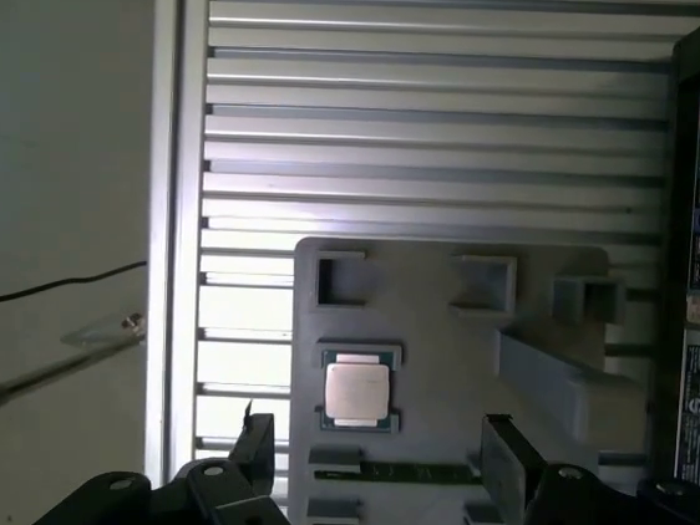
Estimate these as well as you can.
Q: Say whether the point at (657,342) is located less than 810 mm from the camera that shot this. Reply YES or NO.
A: YES.
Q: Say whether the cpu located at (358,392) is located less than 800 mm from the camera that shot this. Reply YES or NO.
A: YES.
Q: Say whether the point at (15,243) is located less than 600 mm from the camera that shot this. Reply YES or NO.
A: NO.
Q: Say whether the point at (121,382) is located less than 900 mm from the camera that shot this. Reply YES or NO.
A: NO.
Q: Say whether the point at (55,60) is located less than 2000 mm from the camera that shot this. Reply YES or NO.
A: YES.
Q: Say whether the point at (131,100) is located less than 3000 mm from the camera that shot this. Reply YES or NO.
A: YES.
